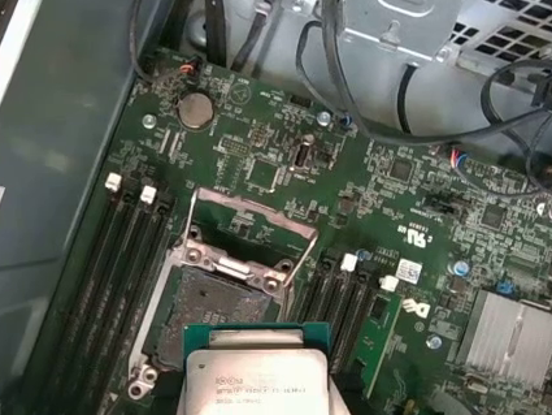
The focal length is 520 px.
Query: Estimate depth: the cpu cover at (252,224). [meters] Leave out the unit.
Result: 0.295
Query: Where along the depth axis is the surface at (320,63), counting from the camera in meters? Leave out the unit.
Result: 0.315
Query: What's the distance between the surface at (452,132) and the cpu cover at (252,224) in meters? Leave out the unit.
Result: 0.134
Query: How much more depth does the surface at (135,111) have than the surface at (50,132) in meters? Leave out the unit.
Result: 0.083
